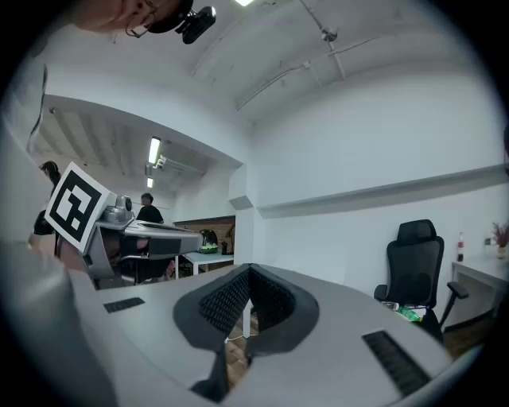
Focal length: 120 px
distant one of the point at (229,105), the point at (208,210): The point at (208,210)
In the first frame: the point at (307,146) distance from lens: 4 feet
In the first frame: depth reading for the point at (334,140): 4 feet
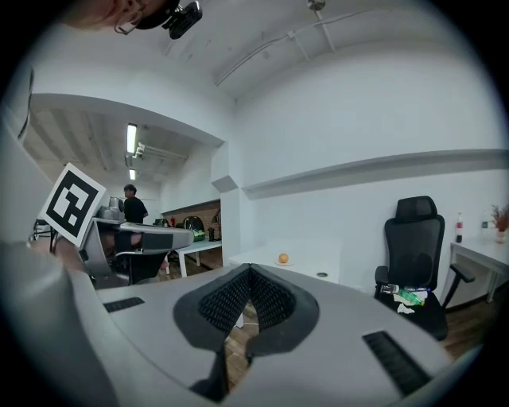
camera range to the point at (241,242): 5 feet
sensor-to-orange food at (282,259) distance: 3 feet
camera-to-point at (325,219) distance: 3 feet
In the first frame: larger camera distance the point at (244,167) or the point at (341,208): The point at (244,167)
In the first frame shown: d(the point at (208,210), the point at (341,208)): 9 feet
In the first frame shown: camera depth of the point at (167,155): 10 feet
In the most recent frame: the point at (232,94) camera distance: 5 feet
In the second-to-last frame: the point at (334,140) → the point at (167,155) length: 13 feet
